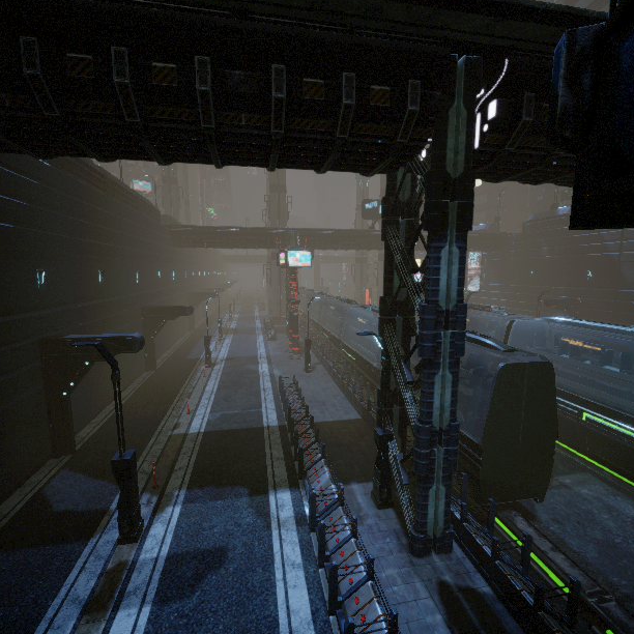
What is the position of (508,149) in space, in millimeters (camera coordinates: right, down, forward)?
(4398, -3843, 7692)

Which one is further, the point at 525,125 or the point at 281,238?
the point at 281,238

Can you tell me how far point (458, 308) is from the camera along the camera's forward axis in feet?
26.0

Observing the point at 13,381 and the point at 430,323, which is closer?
the point at 430,323

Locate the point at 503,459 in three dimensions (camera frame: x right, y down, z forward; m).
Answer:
(5.93, 4.52, 10.53)

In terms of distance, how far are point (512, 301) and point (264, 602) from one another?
1662 inches

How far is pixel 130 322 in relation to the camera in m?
22.7

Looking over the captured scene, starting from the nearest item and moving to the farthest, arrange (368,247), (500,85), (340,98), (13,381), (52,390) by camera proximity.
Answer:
(340,98) → (500,85) → (13,381) → (52,390) → (368,247)

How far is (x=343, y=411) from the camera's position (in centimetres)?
1787

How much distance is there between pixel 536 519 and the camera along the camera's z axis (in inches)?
456

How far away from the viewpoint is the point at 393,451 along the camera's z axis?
33.4ft

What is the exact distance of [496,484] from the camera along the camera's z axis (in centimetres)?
1060

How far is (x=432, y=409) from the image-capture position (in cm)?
817

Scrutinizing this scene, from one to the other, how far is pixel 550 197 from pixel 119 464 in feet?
195

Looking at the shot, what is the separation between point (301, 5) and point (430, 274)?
567 centimetres

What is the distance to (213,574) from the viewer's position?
8191 mm

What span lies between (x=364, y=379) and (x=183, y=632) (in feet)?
52.2

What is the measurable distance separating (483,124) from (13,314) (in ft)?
52.6

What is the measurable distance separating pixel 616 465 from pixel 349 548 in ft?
41.5

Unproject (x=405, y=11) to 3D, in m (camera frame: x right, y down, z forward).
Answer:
(1.60, -5.52, 6.05)

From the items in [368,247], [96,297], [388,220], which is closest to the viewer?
[388,220]

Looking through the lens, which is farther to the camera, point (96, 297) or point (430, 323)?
point (96, 297)

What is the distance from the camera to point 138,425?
639 inches
